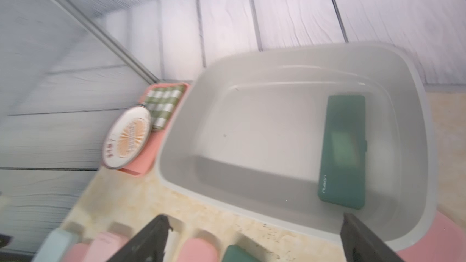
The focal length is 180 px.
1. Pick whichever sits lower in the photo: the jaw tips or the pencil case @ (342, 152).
In the photo, the jaw tips appear lower than the pencil case @ (342, 152).
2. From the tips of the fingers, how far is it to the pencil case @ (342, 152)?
26.4 centimeters in a straight line.
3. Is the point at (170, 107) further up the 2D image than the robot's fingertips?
Yes.
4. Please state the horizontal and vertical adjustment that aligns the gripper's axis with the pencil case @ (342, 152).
The gripper should go 14.5 centimeters right and 11.2 centimeters down.
